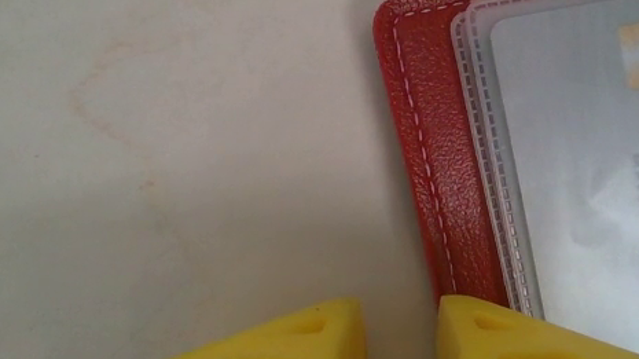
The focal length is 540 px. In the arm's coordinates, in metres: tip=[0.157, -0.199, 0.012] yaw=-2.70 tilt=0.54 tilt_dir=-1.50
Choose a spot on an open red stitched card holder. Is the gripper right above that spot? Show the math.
Open red stitched card holder: pixel (425, 107)
Going straight down, the gripper lands at: (399, 321)
Offset right in the picture ≈ 0.004 m
Offset up in the picture ≈ 0.037 m
Picture right, in the arm's axes = (cos(yaw), sin(yaw)) = (cos(-2.70), sin(-2.70)) = (-0.904, -0.427)
Picture up, in the arm's axes = (-sin(yaw), cos(yaw)) = (0.427, -0.904)
Move = offset right × picture right + offset up × picture up = 0.004 × (-0.904, -0.427) + 0.037 × (0.427, -0.904) = (0.012, -0.035) m
New position = tip + move = (0.157, -0.199) + (0.012, -0.035) = (0.169, -0.234) m
Distance to move = √(0.012² + (-0.035)²) = 0.037 m
Lined up (within 0.02 m)? 0.037 ≥ 0.02, so no
